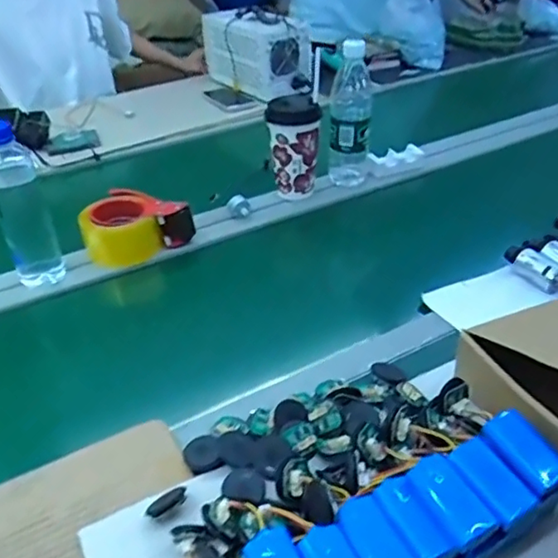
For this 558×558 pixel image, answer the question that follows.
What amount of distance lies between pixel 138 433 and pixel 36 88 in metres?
1.25

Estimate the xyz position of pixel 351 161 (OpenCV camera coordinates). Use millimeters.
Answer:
(122, -199, 1008)

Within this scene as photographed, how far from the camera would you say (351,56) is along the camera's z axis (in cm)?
89.5

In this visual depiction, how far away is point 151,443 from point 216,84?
1107 millimetres

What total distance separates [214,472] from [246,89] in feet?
3.53

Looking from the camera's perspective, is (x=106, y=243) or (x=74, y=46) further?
(x=74, y=46)

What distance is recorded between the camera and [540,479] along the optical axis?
0.45m

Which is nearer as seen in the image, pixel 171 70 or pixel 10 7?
pixel 10 7

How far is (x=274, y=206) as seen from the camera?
1.00m

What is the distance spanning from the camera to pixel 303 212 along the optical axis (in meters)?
1.02

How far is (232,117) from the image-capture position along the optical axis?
134.4cm

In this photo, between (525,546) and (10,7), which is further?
(10,7)

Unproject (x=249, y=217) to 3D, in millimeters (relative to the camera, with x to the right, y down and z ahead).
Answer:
(-47, -97, 938)

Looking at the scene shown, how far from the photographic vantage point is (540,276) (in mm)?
748

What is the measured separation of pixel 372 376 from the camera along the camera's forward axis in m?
0.63

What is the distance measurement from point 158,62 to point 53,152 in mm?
881

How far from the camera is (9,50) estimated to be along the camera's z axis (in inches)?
58.00

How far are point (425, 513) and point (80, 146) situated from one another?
0.99 meters

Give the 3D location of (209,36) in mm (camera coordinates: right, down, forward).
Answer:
(-166, -576, 1425)

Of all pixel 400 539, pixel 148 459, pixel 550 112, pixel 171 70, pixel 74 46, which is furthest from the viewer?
pixel 171 70

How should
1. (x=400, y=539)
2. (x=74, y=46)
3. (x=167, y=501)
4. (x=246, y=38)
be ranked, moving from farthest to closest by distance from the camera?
(x=74, y=46) → (x=246, y=38) → (x=167, y=501) → (x=400, y=539)

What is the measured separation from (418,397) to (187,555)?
27.1cm

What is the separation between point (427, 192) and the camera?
1167 mm
